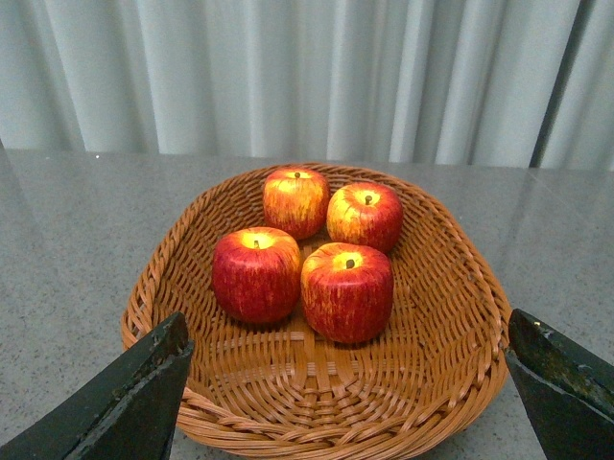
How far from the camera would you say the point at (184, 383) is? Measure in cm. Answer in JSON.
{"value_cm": 9.5}
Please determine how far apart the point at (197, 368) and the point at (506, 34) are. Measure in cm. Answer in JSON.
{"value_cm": 65.0}
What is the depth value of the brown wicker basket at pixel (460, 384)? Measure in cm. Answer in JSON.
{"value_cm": 18.0}
